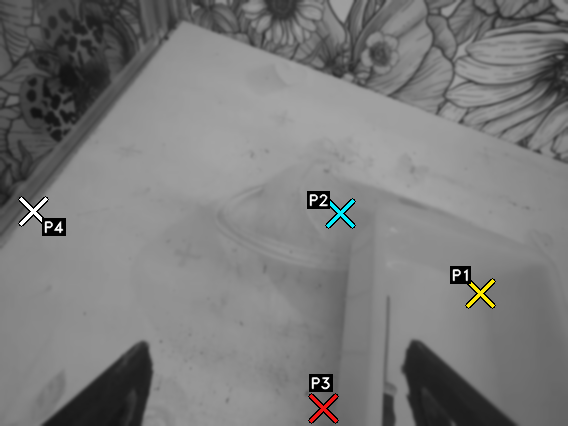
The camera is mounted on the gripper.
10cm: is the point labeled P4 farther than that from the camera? Yes
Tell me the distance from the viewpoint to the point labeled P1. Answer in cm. 29.4cm
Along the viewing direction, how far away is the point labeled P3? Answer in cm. 22.3cm
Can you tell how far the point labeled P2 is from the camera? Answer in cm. 31.4cm
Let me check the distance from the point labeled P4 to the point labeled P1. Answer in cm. 47.1cm
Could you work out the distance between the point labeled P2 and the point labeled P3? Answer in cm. 18.4cm
